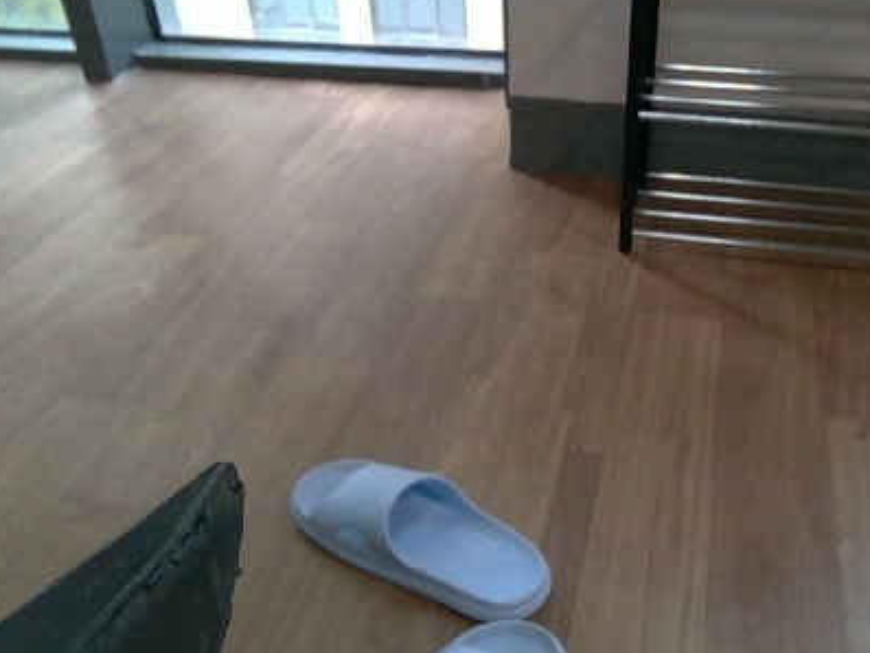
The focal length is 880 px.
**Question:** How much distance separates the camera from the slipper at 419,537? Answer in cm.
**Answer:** In camera coordinates, the slipper at 419,537 has a depth of 72.3 cm.

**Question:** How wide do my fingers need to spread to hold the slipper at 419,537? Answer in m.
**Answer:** The true width of the slipper at 419,537 is 0.093 m.

